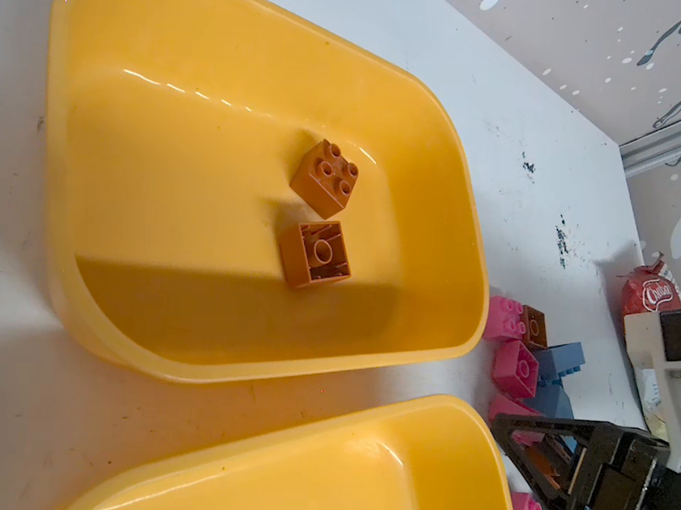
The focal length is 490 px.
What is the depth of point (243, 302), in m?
0.257
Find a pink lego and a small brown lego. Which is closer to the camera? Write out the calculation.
Pink lego: at (514, 363), depth: about 38.8 cm
Small brown lego: at (327, 174), depth: about 29.0 cm
Comparison: 29.0 < 38.8
Answer: small brown lego
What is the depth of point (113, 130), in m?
0.231
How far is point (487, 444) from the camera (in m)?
0.264
